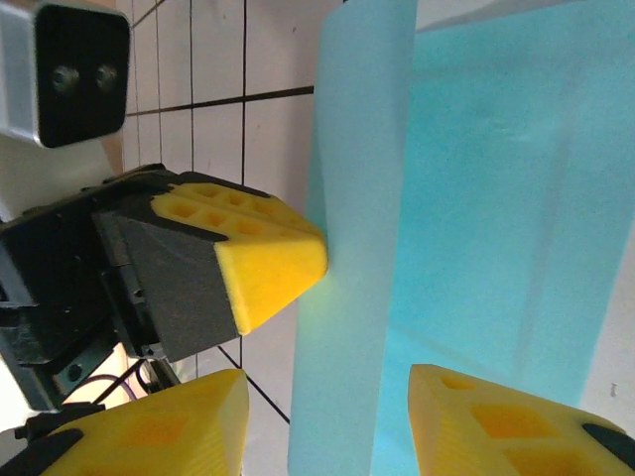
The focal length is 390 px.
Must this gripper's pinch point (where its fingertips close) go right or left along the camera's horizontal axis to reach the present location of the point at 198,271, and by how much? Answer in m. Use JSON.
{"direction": "left", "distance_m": 0.040}

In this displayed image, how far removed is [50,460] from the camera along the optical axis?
0.06 m

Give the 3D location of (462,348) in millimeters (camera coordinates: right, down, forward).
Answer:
(53, 39, 141)

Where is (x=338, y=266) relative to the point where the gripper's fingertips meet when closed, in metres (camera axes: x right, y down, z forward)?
(0.006, -0.025, 0.052)

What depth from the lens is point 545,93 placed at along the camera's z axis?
0.11 meters

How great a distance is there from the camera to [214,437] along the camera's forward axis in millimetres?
70

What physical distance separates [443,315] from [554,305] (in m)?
0.04

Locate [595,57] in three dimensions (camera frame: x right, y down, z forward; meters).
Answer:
(0.072, -0.048, 0.100)

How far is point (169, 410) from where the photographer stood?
0.07m

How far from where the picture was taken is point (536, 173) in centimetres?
11.5

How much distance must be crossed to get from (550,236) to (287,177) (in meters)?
0.14

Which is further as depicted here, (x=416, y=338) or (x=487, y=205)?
(x=416, y=338)

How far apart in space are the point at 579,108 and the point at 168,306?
0.451 feet

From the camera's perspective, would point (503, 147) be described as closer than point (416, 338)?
Yes

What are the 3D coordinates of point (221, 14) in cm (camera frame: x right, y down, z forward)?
(-6.7, -15.9, 27.2)

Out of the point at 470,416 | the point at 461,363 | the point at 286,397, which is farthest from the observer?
the point at 286,397

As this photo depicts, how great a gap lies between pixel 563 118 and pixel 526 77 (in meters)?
0.02

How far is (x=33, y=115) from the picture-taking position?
4.36 inches

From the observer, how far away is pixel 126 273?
0.449ft

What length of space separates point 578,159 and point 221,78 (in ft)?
0.80

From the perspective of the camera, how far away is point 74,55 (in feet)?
0.38

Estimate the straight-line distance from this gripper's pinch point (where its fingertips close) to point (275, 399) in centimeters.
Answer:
18.7

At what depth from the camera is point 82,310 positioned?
0.432 ft

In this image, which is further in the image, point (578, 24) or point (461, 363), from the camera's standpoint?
point (461, 363)

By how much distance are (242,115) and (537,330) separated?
0.709 feet

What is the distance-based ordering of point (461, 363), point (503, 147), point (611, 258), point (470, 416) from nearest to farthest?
point (470, 416) < point (611, 258) < point (503, 147) < point (461, 363)

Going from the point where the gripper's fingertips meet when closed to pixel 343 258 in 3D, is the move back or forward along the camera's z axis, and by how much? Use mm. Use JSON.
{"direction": "forward", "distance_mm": 49}
